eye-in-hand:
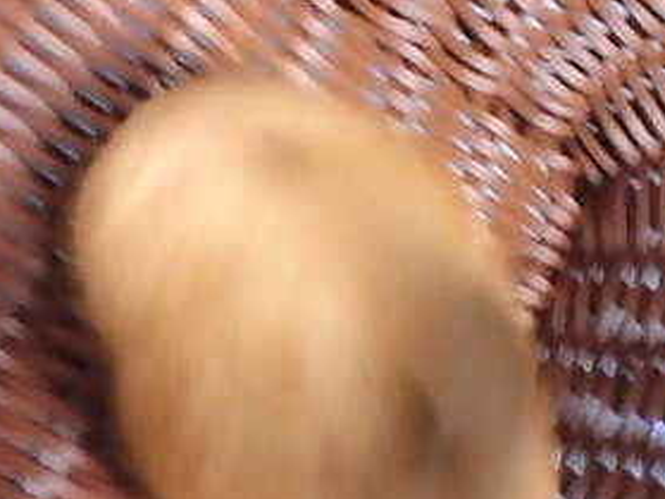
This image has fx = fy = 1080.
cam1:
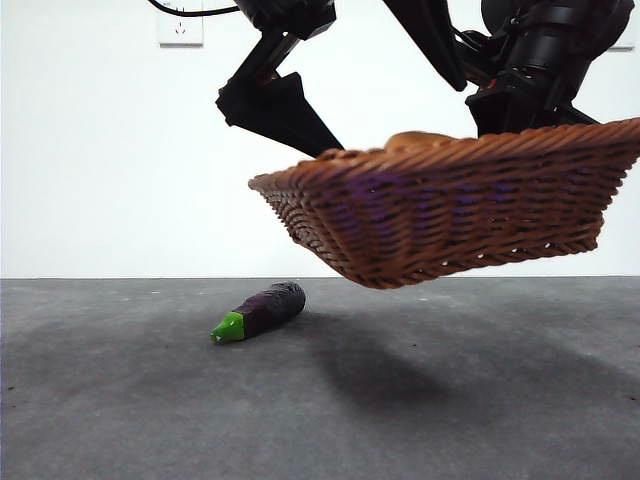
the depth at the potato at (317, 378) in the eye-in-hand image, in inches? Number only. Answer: 7.4
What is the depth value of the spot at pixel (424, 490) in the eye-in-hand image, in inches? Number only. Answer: 7.5
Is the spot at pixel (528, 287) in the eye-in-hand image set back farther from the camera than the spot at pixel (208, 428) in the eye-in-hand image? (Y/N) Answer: Y.
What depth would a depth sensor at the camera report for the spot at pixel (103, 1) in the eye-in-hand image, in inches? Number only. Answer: 8.4
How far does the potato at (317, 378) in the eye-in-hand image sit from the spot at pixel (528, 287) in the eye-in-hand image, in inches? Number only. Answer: 3.3
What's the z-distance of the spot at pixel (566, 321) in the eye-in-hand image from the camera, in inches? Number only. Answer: 10.0
